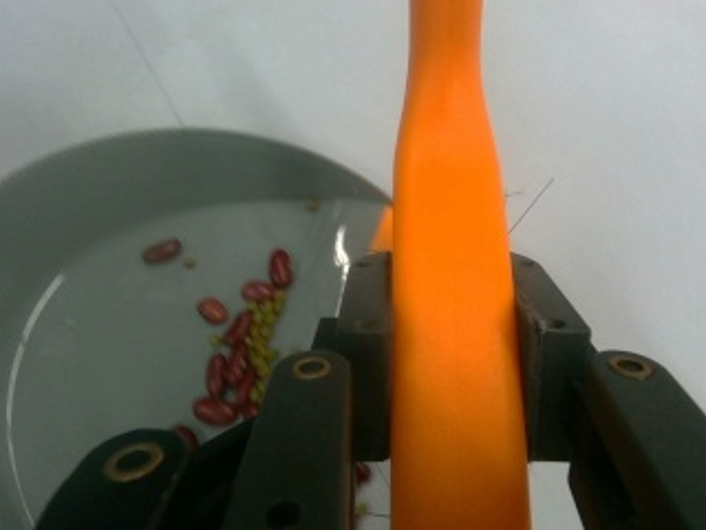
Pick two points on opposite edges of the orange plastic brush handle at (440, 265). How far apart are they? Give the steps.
Physical size ≈ 2.2 cm
Edges: (393, 265), (508, 265)
Apparent size = 508 − 393 = 115 px
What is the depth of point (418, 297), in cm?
8.7
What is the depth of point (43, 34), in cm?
25.4
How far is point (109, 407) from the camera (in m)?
0.17
